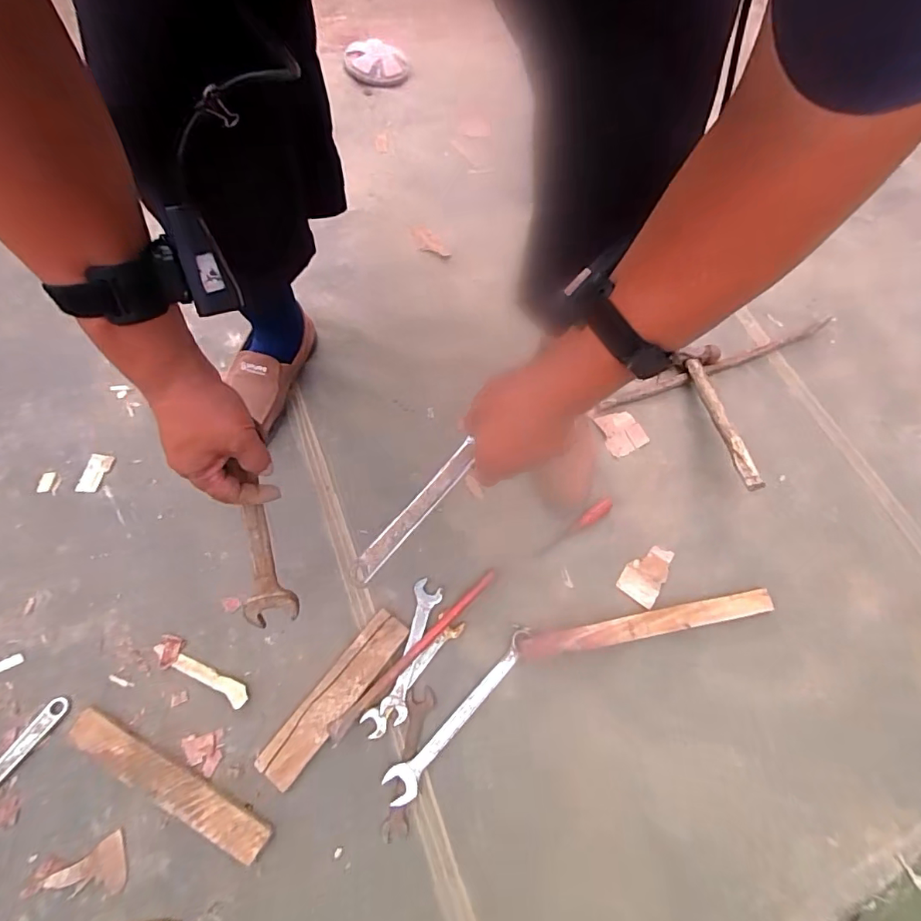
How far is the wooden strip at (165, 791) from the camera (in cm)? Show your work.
Edge pixels: (74, 718), (262, 848)
Actual size across the line of sight ≈ 25.5 cm
Apparent size = sqrt((262 - 74)^2 + (848 - 718)^2) = 229 px
Focal length ≈ 500 px
Depth = focal length * actual size / apparent size = 500 * 25.5 / 229 = 55.7 cm
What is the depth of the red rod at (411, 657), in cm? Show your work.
Edge pixels: (330, 738), (494, 573)
Actual size across the line of sight ≈ 30.1 cm
Apparent size = sqrt((494 - 330)^2 + (738 - 573)^2) = 233 px
Depth = focal length * actual size / apparent size = 500 * 30.1 / 233 = 64.6 cm
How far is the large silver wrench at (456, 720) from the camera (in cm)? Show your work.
Edge pixels: (522, 631), (390, 809)
Actual size across the line of sight ≈ 27.3 cm
Apparent size = sqrt((522 - 390)^2 + (809 - 631)^2) = 222 px
Depth = focal length * actual size / apparent size = 500 * 27.3 / 222 = 61.5 cm
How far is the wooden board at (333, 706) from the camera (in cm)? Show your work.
Edge pixels: (399, 619), (266, 779)
Actual size across the line of sight ≈ 25.4 cm
Apparent size = sqrt((399 - 266)^2 + (779 - 619)^2) = 208 px
Depth = focal length * actual size / apparent size = 500 * 25.4 / 208 = 61.1 cm
